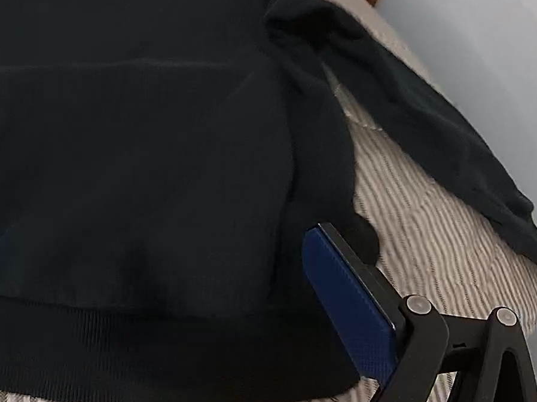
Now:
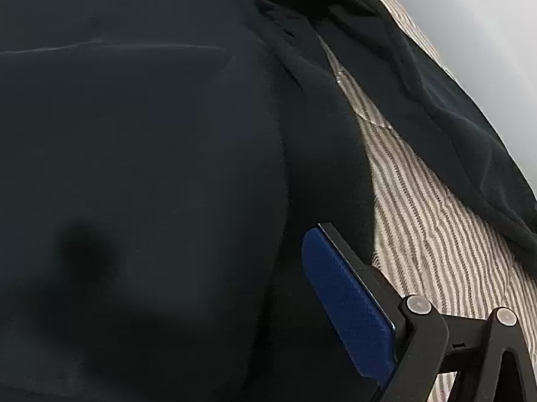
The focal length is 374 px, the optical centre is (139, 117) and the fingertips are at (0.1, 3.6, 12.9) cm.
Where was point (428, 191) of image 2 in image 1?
[413, 178]
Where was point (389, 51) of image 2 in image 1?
[372, 64]
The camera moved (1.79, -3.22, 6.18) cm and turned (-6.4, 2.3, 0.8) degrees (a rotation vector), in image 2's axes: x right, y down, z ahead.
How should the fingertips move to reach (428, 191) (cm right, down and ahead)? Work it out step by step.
In image 1: (413, 178)
Lens distortion: too large to triangulate
Depth ≈ 19.8 cm
Right of the camera ≈ 20.2 cm
Down from the camera ≈ 5.2 cm
Offset = (right, down, depth) - fingertips = (20.2, 5.2, 19.8) - (0.1, 3.6, 12.9) = (20.1, 1.6, 6.9) cm
Between the fingers? no
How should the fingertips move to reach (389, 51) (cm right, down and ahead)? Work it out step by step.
In image 1: (372, 64)
Lens distortion: significant, but it mostly cancels in the depth
With the camera's turn undone = (372, 64) rotated by (6.4, -2.3, -0.8) degrees = (356, 19)
Shift in x = 356 - 389 = -33 px
Pixels from centre = 356 - 139 = 217 px
Depth = (focal length × move right - pixels from centre × move ahead) / shift = (374 × 1.79 - 217 × 6.18) / (-33) = (669.46 - 1341.06) / (-33) = -671.6 / (-33) = 20.4 cm
Right of the camera ≈ 16.6 cm
Down from the camera ≈ -4.4 cm
Offset = (right, down, depth) - fingertips = (16.6, -4.4, 20.4) - (0.1, 3.6, 12.9) = (16.5, -8.0, 7.5) cm
Between the fingers? no
